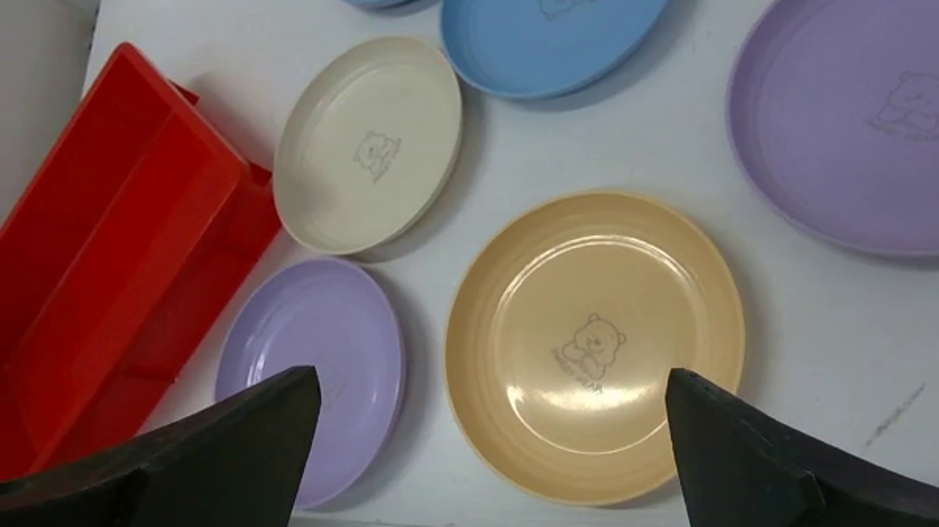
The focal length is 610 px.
(1) Suppose the photo fades out column by column, beginning on the left. Is the purple plate located at (320, 314) gone before the middle of the picture?
A. no
B. yes
Solution: B. yes
(2) Would a gripper starting at the left edge of the image have more or less risk of hitting the purple plate located at (320, 314) than one at the right edge?
A. less
B. more
Solution: B. more
